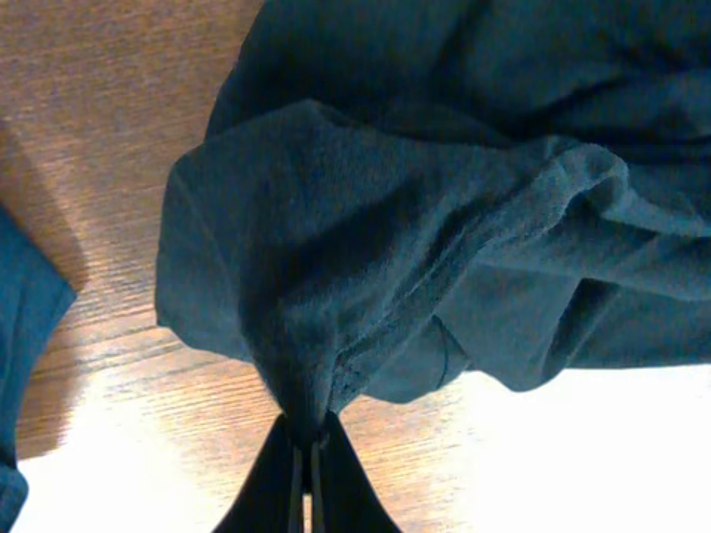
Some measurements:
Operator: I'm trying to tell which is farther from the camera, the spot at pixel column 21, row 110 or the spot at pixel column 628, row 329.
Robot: The spot at pixel column 628, row 329 is farther.
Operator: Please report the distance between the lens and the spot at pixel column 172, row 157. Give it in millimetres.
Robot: It's 167 millimetres away.
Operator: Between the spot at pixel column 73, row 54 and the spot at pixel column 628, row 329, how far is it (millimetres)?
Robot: Roughly 234 millimetres.
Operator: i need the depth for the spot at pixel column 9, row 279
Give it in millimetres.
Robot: The depth is 153 millimetres.
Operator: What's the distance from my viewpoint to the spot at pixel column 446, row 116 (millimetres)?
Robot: That's 173 millimetres.
